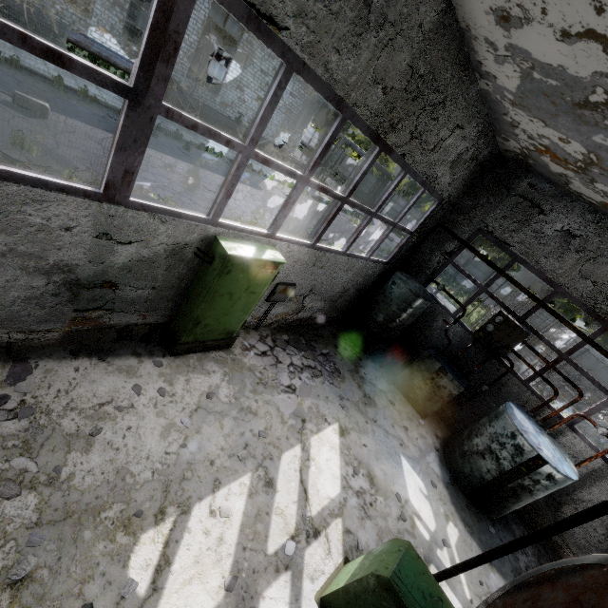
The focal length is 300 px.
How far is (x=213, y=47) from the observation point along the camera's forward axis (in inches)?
976

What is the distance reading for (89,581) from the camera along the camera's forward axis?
124 inches

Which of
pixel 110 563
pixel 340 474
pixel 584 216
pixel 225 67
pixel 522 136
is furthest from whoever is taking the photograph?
pixel 225 67

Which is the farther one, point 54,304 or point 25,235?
point 54,304

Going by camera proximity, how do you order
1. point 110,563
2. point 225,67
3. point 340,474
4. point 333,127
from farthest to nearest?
point 225,67 → point 340,474 → point 333,127 → point 110,563

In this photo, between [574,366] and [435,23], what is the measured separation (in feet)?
27.4

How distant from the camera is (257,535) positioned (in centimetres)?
435

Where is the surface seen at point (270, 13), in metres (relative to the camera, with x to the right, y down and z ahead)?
(-0.35, -3.04, 3.18)

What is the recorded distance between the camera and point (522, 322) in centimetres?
852

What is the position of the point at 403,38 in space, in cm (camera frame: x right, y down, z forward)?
(140, -373, 427)

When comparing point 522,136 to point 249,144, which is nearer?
point 249,144

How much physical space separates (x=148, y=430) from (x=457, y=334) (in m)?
8.76

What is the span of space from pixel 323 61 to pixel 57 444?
589 cm

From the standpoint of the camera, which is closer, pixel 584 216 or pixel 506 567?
pixel 506 567

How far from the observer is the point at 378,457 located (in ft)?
22.8

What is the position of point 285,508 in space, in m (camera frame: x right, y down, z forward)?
(-0.30, 3.27, 4.86)

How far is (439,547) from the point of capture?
6.03 meters

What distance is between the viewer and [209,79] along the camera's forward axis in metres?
27.5

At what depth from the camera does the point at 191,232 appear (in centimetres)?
459

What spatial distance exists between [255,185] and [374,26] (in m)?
15.4

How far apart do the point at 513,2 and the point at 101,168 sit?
424 inches

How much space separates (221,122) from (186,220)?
2240cm

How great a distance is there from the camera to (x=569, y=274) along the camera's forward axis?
787 centimetres
